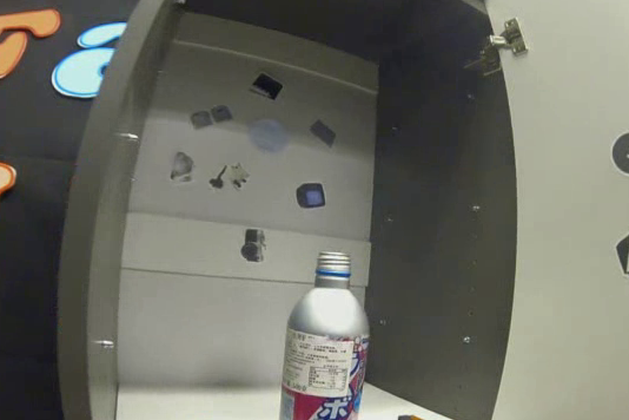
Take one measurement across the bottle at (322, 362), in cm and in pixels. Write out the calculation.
Real span ≈ 5.9 cm
Opposite edges: (284, 359), (365, 367)
Span in the image = √((365 - 284)² + (367 - 359)²) = 81 px
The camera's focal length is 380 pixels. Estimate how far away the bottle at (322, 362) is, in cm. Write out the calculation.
Distance from the camera = focal length · real span / span in the image = 380 · 5.9 / 81 = 27.7 cm
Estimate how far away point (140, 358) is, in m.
0.432
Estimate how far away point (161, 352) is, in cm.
44.2
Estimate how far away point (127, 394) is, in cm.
39.4
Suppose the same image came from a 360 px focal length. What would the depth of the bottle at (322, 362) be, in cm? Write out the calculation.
Distance from the camera = focal length · real span / span in the image = 360 · 5.9 / 81 = 26.2 cm
